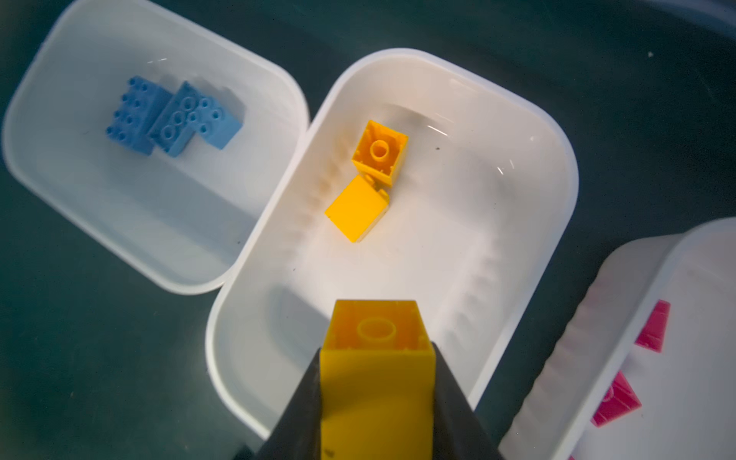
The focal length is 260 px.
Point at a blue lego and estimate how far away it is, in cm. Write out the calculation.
Pixel: (144, 101)
Opposite edges: (126, 147), (154, 83)
Size in the image = √((154 − 126)² + (147 − 83)²) = 70 px
Real size ≈ 6.2 cm
Depth = focal length × real size / size in the image = 260 × 6.2 / 70 = 23.0 cm
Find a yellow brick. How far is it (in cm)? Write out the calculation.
Pixel: (377, 355)
Opposite edges: (320, 380), (434, 380)
Size in the image = 434 − 320 = 114 px
Real size ≈ 3.2 cm
Depth = focal length × real size / size in the image = 260 × 3.2 / 114 = 7.3 cm
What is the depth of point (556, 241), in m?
0.148
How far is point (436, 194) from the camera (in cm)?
21.7
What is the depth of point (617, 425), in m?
0.184
